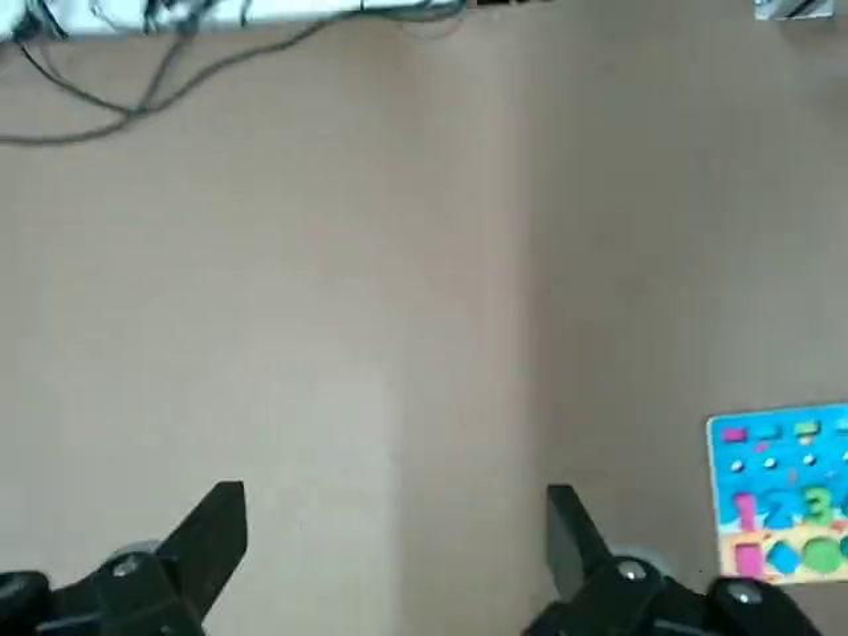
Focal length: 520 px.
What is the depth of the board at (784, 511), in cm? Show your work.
True size: about 17.7 cm
Edge pixels: (776, 410), (790, 583)
Size in pixels = sqrt((790 - 776)^2 + (583 - 410)^2) = 174 px
Distance from the camera = focal length * true size / size in pixels = 520 * 17.7 / 174 = 52.9 cm
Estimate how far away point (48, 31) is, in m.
0.558
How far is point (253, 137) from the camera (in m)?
0.546
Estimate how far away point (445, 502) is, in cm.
54.4
